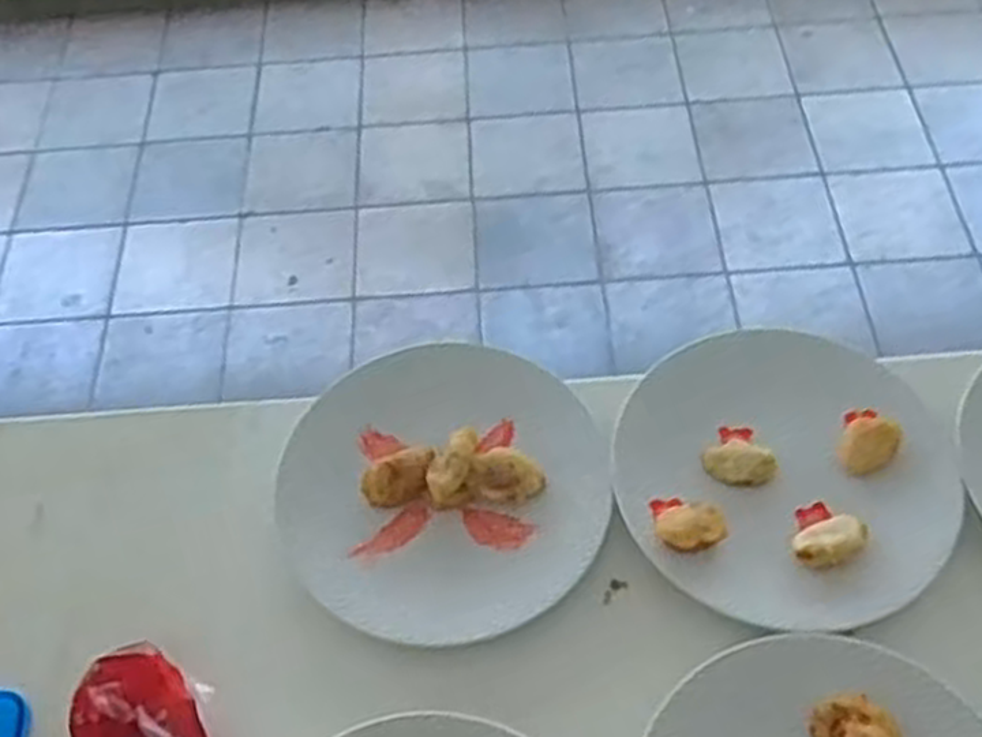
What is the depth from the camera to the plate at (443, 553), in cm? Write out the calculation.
Edge pixels: (274, 494), (612, 494)
Actual size across the view ≈ 20.6 cm
Size in the image = 612 - 274 = 338 px
Focal length ≈ 1050 px
Distance from the camera = focal length * actual size / size in the image = 1050 * 20.6 / 338 = 64.0 cm
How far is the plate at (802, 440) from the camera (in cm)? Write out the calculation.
Edge pixels: (613, 487), (963, 487)
Actual size across the view ≈ 21.1 cm
Size in the image = 963 - 613 = 350 px
Distance from the camera = focal length * actual size / size in the image = 1050 * 21.1 / 350 = 63.3 cm
